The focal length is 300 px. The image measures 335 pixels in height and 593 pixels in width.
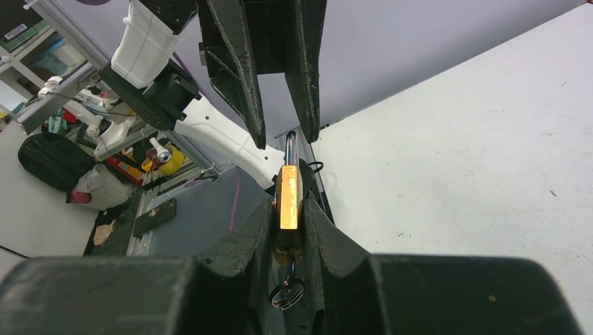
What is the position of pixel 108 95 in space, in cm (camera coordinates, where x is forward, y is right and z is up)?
(116.5, -71.9, 27.9)

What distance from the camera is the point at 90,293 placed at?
0.102 ft

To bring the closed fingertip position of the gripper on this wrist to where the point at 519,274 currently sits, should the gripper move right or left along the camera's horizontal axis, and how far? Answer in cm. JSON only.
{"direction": "right", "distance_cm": 2.8}

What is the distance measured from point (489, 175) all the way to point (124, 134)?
1.321 m

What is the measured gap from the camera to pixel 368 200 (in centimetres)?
61.0

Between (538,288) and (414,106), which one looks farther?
(414,106)

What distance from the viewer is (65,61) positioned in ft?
8.263

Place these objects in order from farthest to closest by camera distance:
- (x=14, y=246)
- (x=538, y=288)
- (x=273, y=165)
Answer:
1. (x=14, y=246)
2. (x=273, y=165)
3. (x=538, y=288)

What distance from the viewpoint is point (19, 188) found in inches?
81.19

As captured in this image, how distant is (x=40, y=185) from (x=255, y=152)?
2.456m

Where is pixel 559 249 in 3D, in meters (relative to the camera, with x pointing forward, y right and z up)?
(0.419, 0.370, -0.115)

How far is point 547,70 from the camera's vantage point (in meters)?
0.608

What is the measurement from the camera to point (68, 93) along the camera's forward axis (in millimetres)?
802

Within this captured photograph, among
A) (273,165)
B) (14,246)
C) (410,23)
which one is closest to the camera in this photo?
(273,165)

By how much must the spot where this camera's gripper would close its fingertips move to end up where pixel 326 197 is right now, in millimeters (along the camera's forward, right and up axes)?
(514, 74, -47)

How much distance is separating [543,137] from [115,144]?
1418 millimetres

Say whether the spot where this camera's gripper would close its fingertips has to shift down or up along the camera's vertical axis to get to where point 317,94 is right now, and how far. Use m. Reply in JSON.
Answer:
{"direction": "up", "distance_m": 0.058}

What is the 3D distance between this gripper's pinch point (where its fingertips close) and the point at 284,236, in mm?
32

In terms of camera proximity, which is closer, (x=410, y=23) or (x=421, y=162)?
(x=421, y=162)

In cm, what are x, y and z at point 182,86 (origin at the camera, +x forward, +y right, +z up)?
(48.6, -17.9, 12.9)

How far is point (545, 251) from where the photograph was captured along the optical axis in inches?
16.71

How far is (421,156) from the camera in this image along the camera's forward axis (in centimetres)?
61.8

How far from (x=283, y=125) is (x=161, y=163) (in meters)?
0.427

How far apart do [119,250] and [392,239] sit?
2.302 m

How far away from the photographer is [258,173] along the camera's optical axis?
0.541 m

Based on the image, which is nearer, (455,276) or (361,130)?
(455,276)

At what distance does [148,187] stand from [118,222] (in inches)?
69.87
